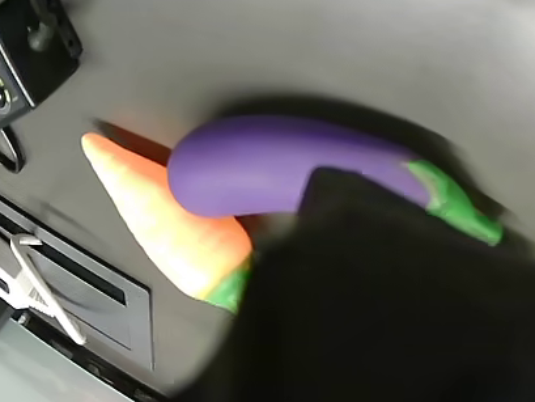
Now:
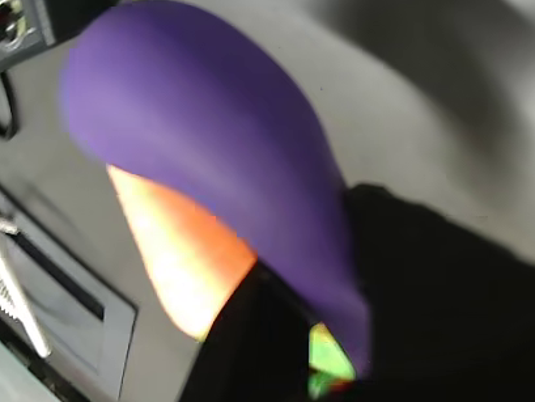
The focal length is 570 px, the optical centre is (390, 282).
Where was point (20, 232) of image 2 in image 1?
[43, 243]
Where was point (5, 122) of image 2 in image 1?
[14, 159]
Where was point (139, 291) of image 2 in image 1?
[147, 273]
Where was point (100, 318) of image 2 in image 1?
[122, 303]
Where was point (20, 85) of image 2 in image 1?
[18, 128]
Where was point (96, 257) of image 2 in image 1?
[109, 252]
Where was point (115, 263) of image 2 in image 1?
[125, 255]
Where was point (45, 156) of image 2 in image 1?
[51, 180]
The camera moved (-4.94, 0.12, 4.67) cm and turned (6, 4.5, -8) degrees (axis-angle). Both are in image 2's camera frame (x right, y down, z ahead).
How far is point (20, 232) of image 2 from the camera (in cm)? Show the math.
Match in image 1: (43, 243)
Lens distortion: too large to triangulate
Depth by eye ≈ 31.7 cm
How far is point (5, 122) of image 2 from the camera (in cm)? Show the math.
Match in image 1: (14, 159)
Lens distortion: too large to triangulate
Depth by eye ≈ 24.5 cm
